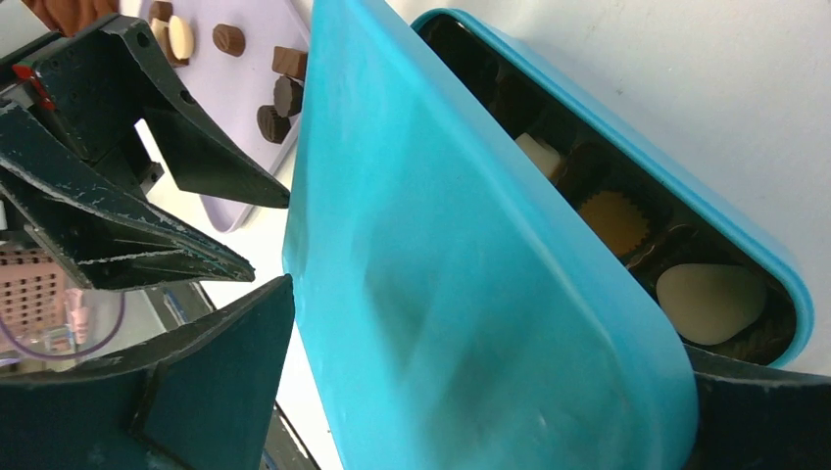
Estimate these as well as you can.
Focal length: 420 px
> Please estimate the fingertips' distance from the brown rectangular chocolate at (289, 58).
(A) 23.7cm
(B) 5.8cm
(C) 11.8cm
A
> fingers to the lid at (494, 350) how far
(A) 12.2cm
(B) 6.3cm
(C) 23.7cm
B
